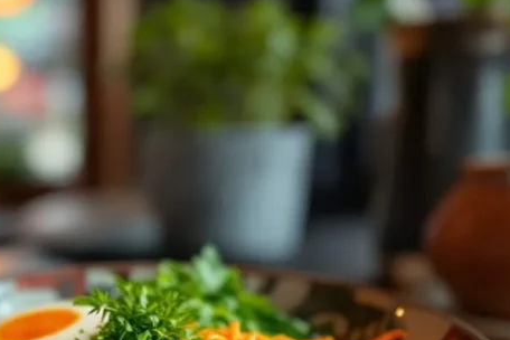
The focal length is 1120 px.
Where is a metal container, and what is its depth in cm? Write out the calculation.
Position in the image: (442, 117)
Edge pixels: (385, 260), (483, 21)
Span in pixels = √((483 − 385)² + (260 − 21)²) = 258 px
Real span ≈ 15.8 cm
Depth = focal length × real span ÷ span in pixels = 1120 × 15.8 ÷ 258 = 68.6 cm
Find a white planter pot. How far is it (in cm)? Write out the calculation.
Position in the image: (230, 189)
Edge pixels: (141, 180), (305, 198)
Span in pixels = √((305 − 141)² + (198 − 180)²) = 165 px
Real span ≈ 10.5 cm
Depth = focal length × real span ÷ span in pixels = 1120 × 10.5 ÷ 165 = 71.3 cm
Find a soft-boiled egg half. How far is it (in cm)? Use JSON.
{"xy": [36, 334], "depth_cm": 40.1}
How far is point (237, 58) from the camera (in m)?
0.69
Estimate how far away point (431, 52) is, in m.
0.67
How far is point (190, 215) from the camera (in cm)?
71.1
